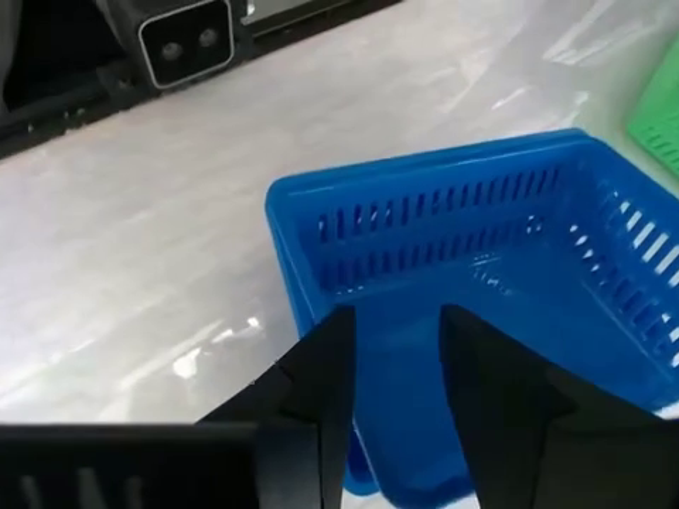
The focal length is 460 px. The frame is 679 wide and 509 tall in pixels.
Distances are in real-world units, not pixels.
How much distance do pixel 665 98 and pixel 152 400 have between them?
316 mm

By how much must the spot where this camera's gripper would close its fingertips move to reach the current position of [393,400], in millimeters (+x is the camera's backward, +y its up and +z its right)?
(-62, -36, 3)

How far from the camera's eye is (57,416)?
196 millimetres

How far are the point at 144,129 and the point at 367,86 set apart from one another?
12.1cm

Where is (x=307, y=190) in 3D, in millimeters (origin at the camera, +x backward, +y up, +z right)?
(-162, 22, -11)

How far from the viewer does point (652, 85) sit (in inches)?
11.31

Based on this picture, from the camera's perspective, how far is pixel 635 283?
0.183 metres

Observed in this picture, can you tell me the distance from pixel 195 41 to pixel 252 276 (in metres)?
0.111

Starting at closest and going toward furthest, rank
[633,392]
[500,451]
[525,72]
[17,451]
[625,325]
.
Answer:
[17,451]
[500,451]
[633,392]
[625,325]
[525,72]

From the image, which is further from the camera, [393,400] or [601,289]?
[601,289]

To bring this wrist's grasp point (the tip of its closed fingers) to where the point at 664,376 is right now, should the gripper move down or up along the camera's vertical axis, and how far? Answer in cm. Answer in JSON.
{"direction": "down", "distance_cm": 2.9}

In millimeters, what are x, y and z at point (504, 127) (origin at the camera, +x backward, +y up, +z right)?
(-277, 78, 101)

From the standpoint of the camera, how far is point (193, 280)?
219 mm

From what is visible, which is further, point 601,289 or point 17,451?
point 601,289

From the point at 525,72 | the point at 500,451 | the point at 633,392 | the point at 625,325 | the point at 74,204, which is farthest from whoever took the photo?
the point at 525,72

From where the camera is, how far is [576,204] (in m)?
0.202

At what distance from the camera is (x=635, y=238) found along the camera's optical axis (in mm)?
181

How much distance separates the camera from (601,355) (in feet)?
0.592

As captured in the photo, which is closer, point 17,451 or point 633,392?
point 17,451

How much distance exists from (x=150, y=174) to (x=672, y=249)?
229 mm

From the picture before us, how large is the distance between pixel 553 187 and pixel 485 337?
0.142m

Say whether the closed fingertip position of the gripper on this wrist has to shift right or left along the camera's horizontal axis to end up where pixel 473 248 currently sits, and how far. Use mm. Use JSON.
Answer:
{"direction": "right", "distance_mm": 44}

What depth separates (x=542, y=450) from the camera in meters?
0.059

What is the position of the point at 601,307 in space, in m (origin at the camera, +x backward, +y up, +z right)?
(-0.194, -0.023, 0.115)

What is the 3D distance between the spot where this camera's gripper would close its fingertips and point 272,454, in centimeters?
7.4

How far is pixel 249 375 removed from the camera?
21.4 centimetres

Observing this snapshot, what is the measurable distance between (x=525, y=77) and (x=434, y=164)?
0.542ft
